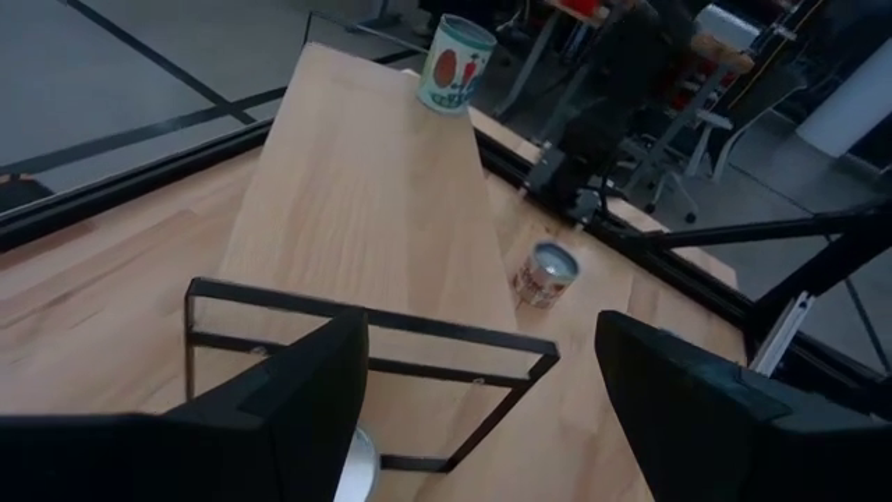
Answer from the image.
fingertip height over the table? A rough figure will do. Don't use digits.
Two hundred ninety-three millimetres
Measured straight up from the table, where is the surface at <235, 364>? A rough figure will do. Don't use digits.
One hundred twenty-one millimetres
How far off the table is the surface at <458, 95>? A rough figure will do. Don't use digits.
One hundred sixty-eight millimetres
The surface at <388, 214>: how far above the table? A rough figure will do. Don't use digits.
One hundred forty-six millimetres
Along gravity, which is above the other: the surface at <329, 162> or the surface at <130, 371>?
The surface at <329, 162>
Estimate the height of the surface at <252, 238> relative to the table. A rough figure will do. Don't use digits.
One hundred forty-seven millimetres
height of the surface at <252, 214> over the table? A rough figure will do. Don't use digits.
One hundred forty-seven millimetres
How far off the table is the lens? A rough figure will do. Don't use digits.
Three hundred seventy-three millimetres
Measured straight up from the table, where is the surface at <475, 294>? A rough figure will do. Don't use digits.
One hundred forty-eight millimetres
